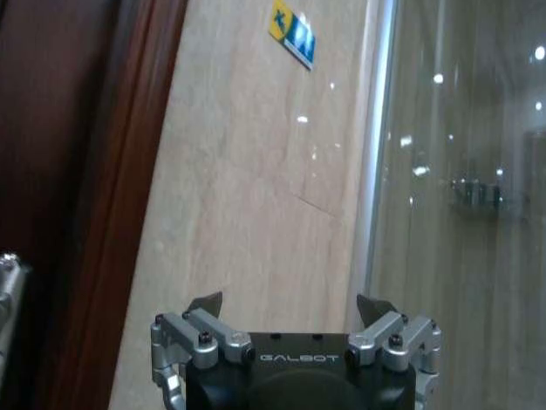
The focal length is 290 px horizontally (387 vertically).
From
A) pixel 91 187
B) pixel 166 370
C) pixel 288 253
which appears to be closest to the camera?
pixel 166 370

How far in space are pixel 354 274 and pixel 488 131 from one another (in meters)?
0.35

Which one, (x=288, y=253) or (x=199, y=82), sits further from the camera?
(x=288, y=253)

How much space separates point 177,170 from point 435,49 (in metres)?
0.66

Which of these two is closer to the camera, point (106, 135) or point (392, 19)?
point (106, 135)

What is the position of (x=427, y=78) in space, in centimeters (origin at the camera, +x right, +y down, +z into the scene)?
(38.0, -23.2, 68.9)

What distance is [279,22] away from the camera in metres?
0.55

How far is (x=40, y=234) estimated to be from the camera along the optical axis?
374 mm

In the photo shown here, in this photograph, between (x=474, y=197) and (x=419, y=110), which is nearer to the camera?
(x=474, y=197)

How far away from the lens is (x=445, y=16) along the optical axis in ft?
2.29

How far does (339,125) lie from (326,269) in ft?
0.82

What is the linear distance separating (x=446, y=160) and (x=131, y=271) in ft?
2.08

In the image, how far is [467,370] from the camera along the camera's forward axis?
505mm

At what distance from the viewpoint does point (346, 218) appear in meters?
0.66

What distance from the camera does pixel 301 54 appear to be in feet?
1.90

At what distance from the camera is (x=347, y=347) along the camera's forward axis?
0.12 meters

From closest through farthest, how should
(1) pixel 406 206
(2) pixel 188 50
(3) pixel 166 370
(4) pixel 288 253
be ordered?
1. (3) pixel 166 370
2. (2) pixel 188 50
3. (4) pixel 288 253
4. (1) pixel 406 206

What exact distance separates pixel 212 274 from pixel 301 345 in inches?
13.06

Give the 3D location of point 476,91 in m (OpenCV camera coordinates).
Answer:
(0.438, -0.183, 0.601)

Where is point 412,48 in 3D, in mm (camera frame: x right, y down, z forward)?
(365, -308, 736)

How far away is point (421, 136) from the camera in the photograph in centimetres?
66.8

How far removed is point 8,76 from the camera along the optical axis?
363 millimetres

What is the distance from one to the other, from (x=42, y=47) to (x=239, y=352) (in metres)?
0.45
